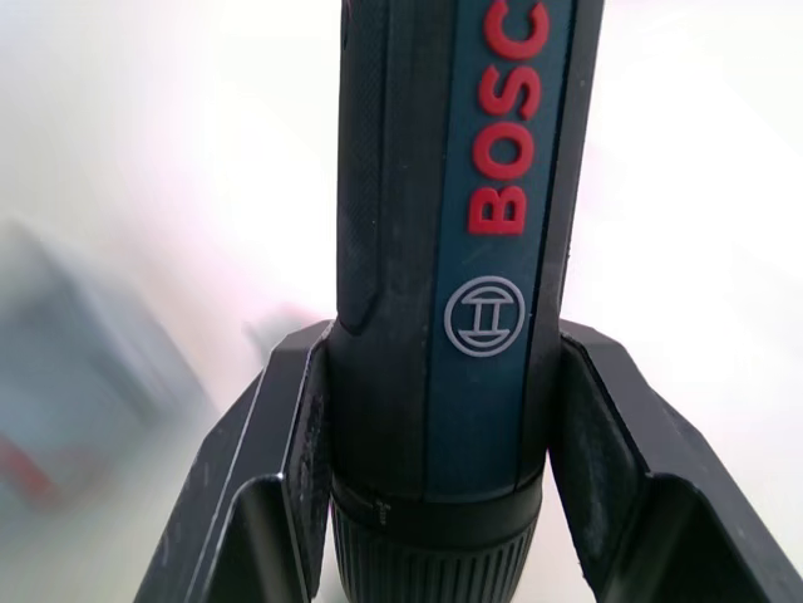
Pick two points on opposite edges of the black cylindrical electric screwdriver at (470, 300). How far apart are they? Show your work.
Physical size: about 3.2 cm
Endpoints: (338, 296), (559, 304)
Apparent size = sqrt((559 - 338)^2 + (304 - 296)^2) = 221 px
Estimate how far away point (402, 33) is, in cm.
5.9
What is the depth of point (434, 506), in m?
0.07
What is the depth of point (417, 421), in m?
0.07
